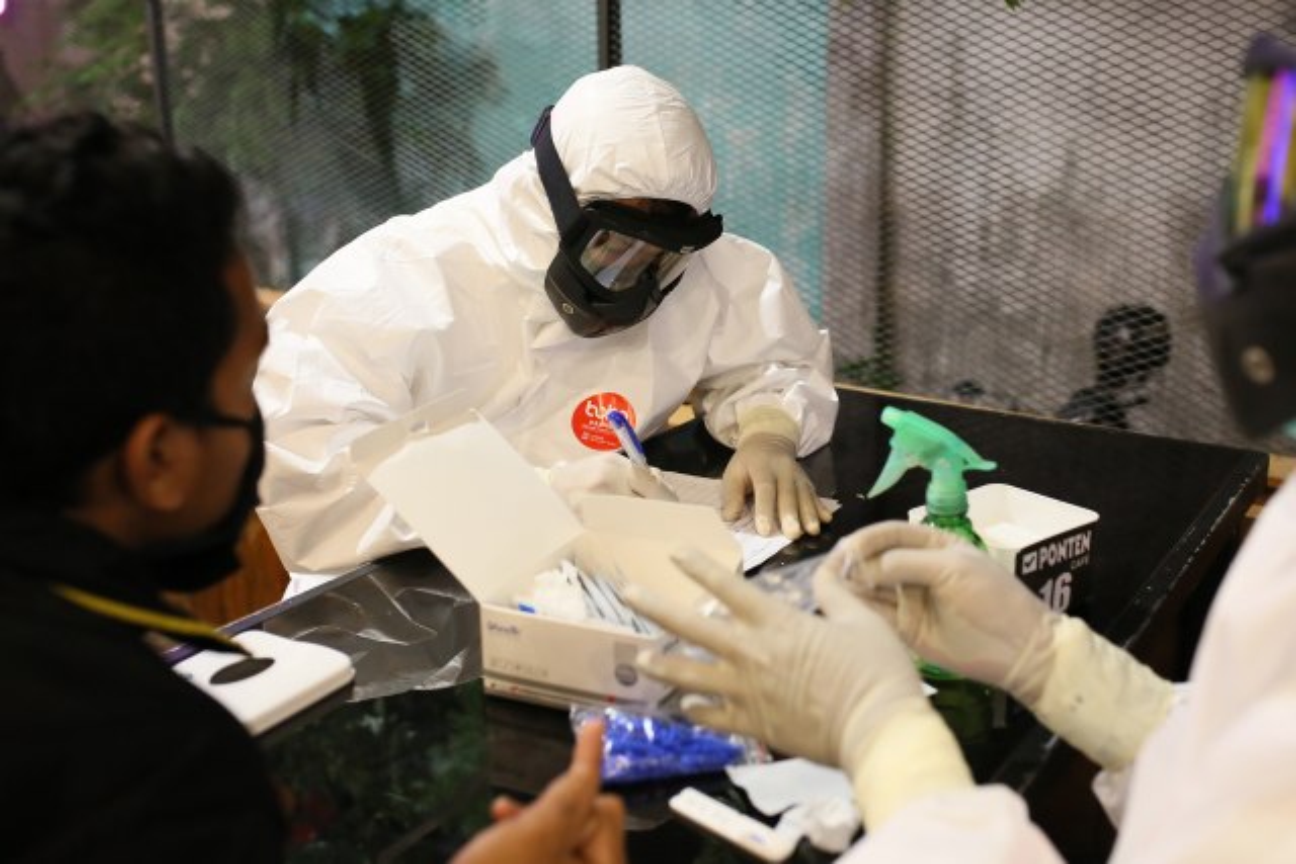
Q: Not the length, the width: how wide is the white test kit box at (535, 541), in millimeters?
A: 144
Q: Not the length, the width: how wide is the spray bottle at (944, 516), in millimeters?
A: 89
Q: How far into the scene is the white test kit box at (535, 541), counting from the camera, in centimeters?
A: 137.2
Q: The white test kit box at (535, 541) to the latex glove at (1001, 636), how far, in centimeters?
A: 33.3
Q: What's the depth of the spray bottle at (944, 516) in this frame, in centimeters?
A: 141.1
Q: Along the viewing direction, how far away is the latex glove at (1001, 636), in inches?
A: 51.8
